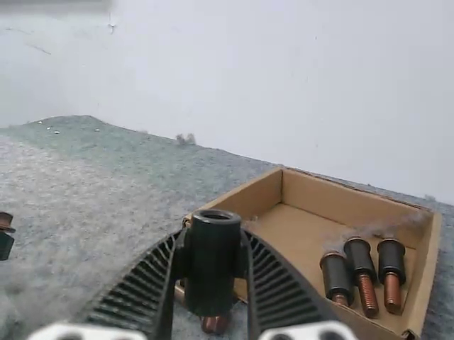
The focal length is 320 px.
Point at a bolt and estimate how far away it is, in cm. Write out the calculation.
Location: (357, 248)
Opposite edges: (354, 280), (375, 273)
Size in the image = √((375 − 354)² + (280 − 273)²) = 22 px
Real size ≈ 1.6 cm
Depth = focal length × real size / size in the image = 320 × 1.6 / 22 = 23.3 cm
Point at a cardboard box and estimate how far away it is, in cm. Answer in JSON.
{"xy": [300, 210], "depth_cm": 34.2}
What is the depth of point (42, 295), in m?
0.22
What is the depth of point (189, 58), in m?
0.50
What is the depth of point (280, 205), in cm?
35.1
